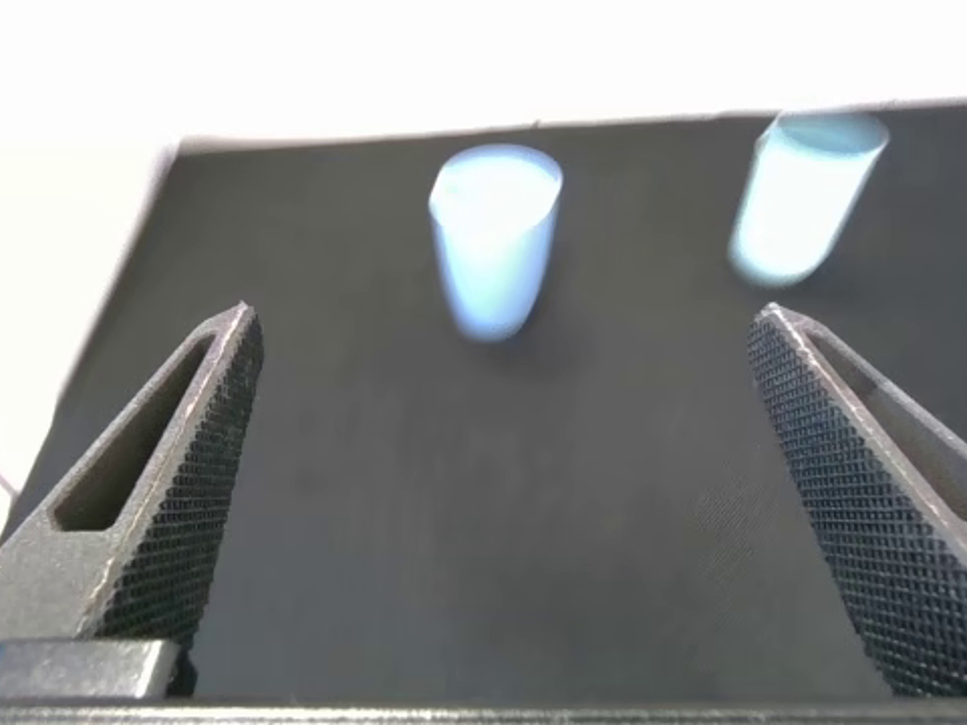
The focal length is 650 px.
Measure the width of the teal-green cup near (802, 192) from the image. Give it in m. 0.074
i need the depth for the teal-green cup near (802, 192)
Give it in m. 0.430
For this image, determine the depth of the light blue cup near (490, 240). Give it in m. 0.391
